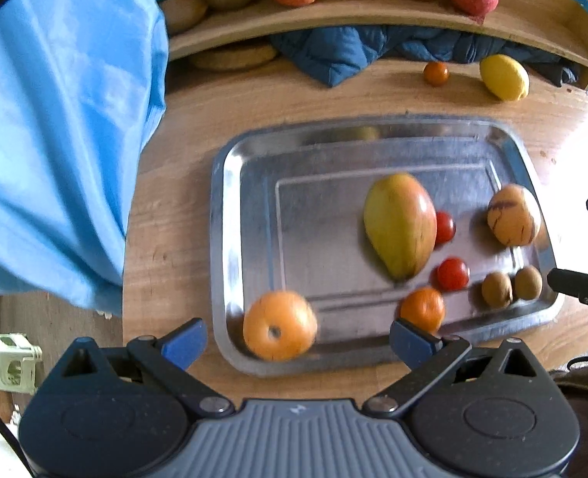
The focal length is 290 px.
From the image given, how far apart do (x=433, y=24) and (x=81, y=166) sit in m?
0.37

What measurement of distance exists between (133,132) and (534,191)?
0.39 metres

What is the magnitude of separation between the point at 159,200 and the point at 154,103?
0.13m

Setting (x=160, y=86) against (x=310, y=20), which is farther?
(x=160, y=86)

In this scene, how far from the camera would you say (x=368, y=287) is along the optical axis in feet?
0.70

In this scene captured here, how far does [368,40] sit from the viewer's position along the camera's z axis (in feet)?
0.83

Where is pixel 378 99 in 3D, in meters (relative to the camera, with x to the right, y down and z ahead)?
(0.087, -0.146, 0.264)

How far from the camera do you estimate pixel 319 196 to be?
0.785 feet

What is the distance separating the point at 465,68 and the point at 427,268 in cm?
27.0

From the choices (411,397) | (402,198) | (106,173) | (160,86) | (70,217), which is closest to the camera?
(411,397)

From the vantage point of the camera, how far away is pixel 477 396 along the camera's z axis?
51 mm

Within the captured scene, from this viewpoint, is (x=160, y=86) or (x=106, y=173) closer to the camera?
(x=106, y=173)

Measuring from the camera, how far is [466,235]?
0.21 meters

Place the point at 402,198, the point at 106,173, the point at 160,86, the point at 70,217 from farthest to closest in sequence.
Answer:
1. the point at 160,86
2. the point at 106,173
3. the point at 70,217
4. the point at 402,198

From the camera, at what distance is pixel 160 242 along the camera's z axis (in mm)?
249

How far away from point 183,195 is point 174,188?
0.049ft

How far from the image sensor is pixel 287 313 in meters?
0.18

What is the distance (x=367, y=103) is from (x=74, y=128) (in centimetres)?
27.0

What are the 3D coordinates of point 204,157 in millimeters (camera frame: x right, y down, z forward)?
(-90, -82, 270)

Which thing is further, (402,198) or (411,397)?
(402,198)

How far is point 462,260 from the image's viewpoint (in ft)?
0.62

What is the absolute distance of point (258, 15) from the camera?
241 mm

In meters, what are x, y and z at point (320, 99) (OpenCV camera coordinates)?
(0.027, -0.145, 0.273)
